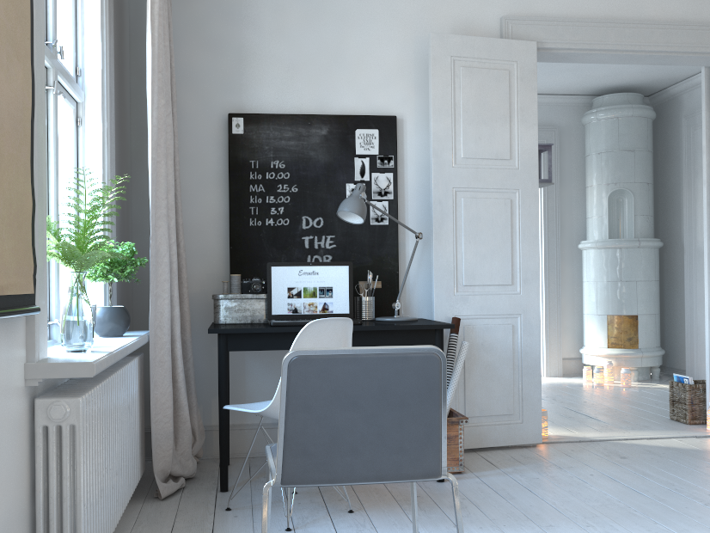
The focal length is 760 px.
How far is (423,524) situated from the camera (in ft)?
9.86

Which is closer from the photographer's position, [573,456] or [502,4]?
[573,456]

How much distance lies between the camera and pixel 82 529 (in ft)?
6.85

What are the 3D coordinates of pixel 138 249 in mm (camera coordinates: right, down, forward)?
(-1192, -92, 4172)

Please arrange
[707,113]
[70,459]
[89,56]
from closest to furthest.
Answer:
[70,459] → [89,56] → [707,113]

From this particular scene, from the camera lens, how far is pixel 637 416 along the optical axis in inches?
212

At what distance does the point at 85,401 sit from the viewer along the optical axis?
2.14m

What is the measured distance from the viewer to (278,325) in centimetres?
358

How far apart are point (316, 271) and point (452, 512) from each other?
1.40 metres

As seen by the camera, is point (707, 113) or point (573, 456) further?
point (707, 113)

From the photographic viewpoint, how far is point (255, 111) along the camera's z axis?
4291 mm

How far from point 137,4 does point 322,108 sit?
117cm

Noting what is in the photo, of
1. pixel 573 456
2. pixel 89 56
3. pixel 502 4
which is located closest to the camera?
pixel 89 56

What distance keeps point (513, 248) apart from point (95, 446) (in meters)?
2.78

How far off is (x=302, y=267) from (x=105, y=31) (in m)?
1.45

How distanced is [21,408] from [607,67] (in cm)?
603

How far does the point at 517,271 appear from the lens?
14.5 ft

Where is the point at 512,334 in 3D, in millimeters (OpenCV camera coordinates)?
(903, 392, 4387)

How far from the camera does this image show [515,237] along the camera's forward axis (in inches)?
174

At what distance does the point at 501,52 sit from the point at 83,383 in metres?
3.08

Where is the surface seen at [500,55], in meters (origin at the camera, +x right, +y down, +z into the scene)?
(0.83, -1.20, 4.40)

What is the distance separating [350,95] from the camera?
4373mm

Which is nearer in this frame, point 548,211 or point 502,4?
point 502,4
